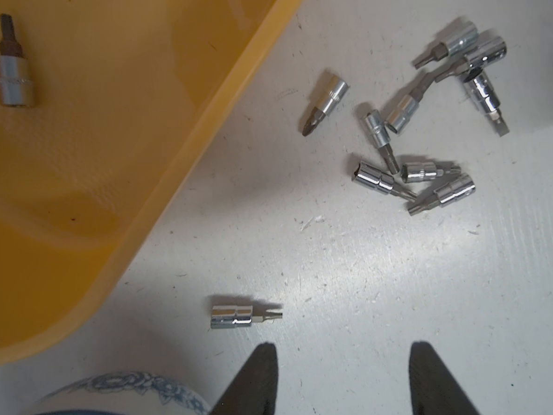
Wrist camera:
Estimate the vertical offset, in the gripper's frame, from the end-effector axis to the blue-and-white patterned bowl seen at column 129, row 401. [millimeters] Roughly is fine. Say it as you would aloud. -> fifty-six millimetres down
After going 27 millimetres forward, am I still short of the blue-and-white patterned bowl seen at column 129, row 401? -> no
